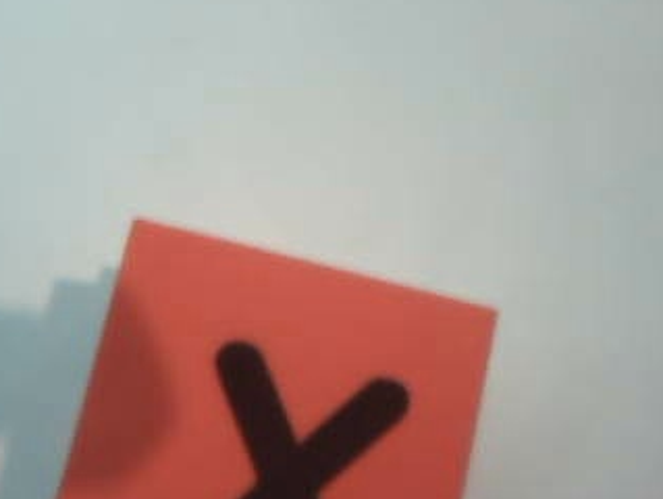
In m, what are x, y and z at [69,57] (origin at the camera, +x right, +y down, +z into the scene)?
(-0.064, -0.047, 0.223)

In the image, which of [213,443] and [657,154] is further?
[657,154]

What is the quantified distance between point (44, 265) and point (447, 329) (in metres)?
0.120

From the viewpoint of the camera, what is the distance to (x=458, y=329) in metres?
0.130

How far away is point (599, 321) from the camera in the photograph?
0.794 feet

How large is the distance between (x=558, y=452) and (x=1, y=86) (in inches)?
6.32

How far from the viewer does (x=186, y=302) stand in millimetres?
123

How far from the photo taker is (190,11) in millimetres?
231

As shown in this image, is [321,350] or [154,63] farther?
[154,63]

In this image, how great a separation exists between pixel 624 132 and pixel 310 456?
159mm

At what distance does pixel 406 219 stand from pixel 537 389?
0.052 meters

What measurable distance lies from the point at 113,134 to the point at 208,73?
0.028 metres

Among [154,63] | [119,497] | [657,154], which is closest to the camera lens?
[119,497]

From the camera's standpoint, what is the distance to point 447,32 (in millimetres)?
243

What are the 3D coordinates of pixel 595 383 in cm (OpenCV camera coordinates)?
(6.4, 3.3, 24.0)

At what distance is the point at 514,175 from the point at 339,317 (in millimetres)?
127

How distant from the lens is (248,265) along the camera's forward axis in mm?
125

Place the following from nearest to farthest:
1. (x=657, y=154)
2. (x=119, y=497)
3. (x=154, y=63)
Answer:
(x=119, y=497), (x=154, y=63), (x=657, y=154)

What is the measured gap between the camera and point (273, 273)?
0.412 feet

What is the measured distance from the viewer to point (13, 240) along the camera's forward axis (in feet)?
0.709

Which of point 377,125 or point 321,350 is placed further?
point 377,125

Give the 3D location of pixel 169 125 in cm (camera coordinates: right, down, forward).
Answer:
(-3.9, -3.0, 22.6)

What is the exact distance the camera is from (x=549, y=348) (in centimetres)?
23.9
